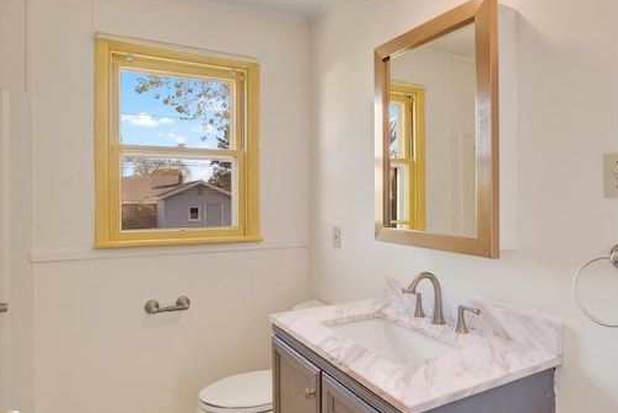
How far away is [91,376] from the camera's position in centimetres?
201

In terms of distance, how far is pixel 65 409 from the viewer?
1.95 metres

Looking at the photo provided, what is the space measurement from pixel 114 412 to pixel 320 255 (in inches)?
51.3

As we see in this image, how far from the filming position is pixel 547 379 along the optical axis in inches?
47.1

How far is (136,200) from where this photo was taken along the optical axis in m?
2.15

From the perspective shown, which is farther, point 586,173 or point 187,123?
point 187,123

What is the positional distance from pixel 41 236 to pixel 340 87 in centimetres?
162

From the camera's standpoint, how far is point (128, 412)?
2085mm

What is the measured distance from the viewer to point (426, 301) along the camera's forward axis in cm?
163

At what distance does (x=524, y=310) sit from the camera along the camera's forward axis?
4.21ft

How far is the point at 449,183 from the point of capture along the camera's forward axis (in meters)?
1.47

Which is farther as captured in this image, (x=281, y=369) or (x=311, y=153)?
(x=311, y=153)

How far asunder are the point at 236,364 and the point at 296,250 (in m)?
0.73

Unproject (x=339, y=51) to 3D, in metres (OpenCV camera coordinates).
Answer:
(0.17, -0.84, 2.19)

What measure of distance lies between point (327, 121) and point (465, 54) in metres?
1.04

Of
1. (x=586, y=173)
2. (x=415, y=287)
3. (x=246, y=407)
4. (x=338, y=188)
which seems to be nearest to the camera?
(x=586, y=173)

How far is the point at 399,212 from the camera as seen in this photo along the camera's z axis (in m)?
1.68

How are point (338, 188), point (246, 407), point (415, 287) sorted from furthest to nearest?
point (338, 188)
point (246, 407)
point (415, 287)

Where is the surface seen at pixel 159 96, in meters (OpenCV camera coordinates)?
(-0.80, -0.59, 2.20)

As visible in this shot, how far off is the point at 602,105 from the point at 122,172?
202 centimetres

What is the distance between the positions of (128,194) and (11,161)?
506 millimetres

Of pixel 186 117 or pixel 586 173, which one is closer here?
pixel 586 173

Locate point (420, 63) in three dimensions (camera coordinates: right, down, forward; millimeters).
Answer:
(433, -554, 1562)
